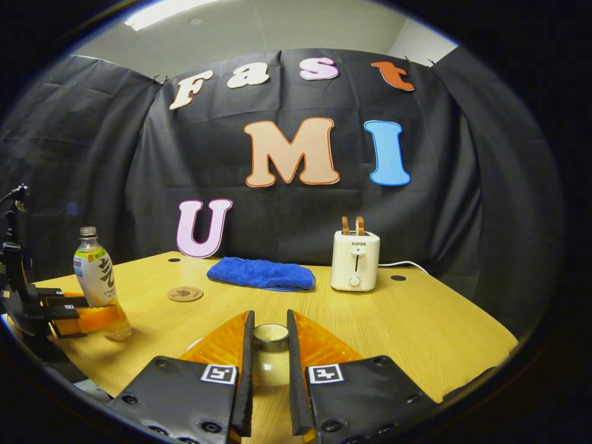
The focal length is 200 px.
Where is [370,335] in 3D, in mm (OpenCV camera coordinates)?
(154, 245, 306)

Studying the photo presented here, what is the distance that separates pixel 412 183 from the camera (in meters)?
0.74

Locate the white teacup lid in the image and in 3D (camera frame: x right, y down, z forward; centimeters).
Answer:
(271, 345), at (-1.3, 9.0, 10.3)

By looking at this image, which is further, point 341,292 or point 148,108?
point 148,108

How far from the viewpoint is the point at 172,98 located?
2.664 ft

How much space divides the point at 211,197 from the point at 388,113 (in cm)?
95.6

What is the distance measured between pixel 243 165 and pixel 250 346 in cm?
85.8

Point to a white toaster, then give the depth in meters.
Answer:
(356,261), 0.529 meters

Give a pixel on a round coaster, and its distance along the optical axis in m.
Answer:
(185, 294), 0.431 m

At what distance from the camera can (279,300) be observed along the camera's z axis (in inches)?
18.74

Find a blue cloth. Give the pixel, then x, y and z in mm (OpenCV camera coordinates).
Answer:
(261,274), at (-107, 187, 596)

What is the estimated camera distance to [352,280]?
520mm

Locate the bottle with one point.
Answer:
(97, 277)

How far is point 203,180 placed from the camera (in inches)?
34.34

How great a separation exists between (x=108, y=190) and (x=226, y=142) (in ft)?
2.44

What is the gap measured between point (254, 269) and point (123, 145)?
43.03 inches

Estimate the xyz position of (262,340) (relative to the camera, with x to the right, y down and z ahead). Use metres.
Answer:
(-0.019, 0.087, 0.105)

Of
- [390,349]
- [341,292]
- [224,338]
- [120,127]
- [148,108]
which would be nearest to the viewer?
[224,338]

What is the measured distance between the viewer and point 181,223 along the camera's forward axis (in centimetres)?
87.0

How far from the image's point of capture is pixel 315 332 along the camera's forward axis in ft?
0.36

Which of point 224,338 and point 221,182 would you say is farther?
point 221,182

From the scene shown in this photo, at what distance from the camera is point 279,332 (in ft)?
0.38
